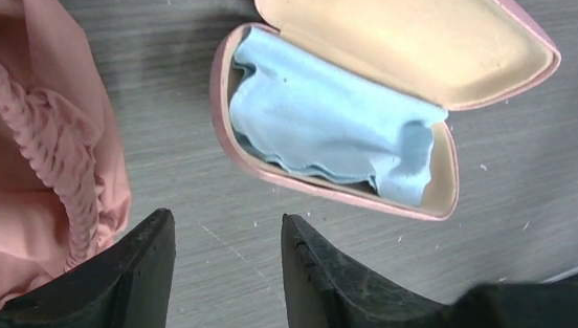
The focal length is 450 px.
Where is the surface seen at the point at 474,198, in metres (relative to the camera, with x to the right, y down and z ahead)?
(0.136, 0.026, 0.352)

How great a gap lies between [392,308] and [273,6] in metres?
0.132

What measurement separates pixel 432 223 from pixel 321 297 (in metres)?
0.280

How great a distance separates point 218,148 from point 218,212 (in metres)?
0.038

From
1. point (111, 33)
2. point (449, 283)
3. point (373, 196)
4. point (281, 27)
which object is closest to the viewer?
point (111, 33)

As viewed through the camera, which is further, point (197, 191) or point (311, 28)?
point (197, 191)

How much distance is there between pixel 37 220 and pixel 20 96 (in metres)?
0.053

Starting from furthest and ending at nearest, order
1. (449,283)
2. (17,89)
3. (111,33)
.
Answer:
(449,283) → (111,33) → (17,89)

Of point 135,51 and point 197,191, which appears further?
point 197,191

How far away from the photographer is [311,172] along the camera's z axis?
0.182m

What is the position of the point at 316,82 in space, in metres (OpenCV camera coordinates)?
(0.011, -0.035, 0.196)

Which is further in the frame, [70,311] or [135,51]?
[135,51]

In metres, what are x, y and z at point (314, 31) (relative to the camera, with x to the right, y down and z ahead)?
(0.010, -0.054, 0.190)

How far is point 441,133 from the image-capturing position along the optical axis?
25.4 cm

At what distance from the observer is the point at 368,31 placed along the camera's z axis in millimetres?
199

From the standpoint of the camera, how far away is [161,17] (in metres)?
0.164

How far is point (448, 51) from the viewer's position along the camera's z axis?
211mm

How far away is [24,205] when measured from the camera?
142mm

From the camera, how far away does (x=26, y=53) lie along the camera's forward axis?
0.130m

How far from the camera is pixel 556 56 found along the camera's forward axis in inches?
8.07

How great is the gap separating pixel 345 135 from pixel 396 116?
0.038m

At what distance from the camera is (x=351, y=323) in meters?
0.062
